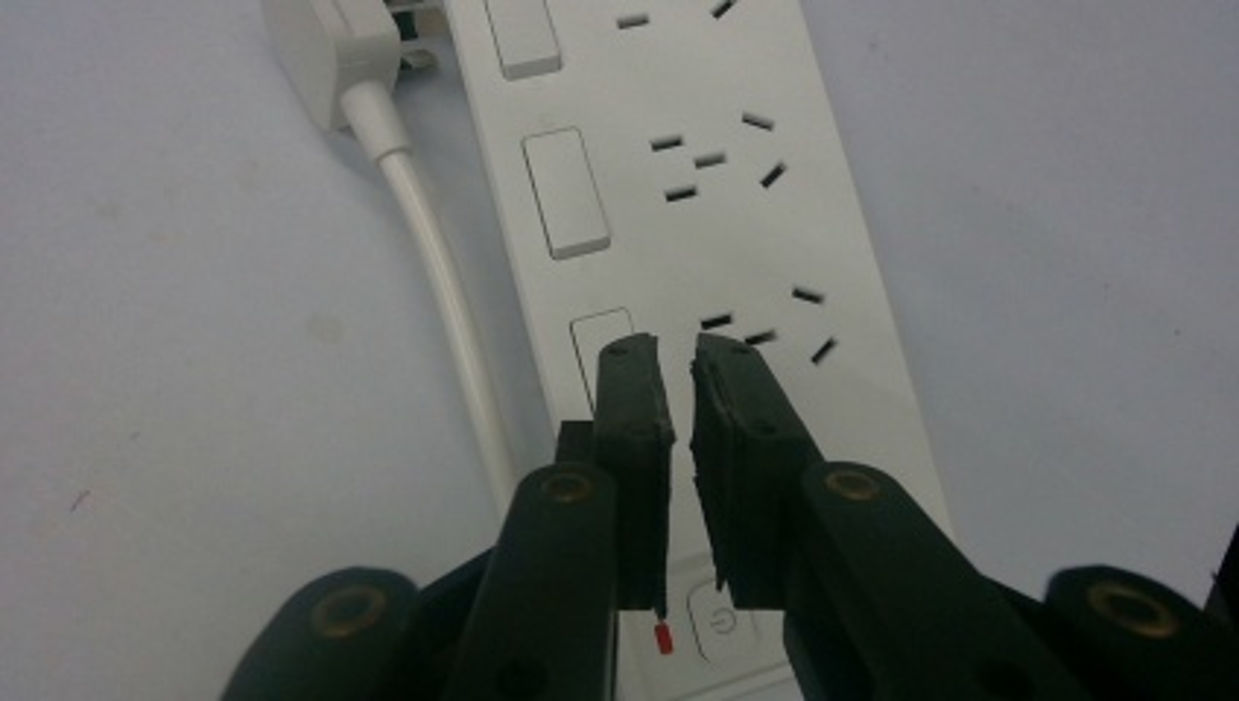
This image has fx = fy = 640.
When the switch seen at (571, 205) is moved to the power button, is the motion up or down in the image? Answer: Down.
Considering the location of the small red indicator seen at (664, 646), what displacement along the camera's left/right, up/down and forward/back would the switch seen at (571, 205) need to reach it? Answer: Right 2 cm; down 10 cm; back 1 cm.
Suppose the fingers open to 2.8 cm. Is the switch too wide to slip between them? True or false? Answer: False.
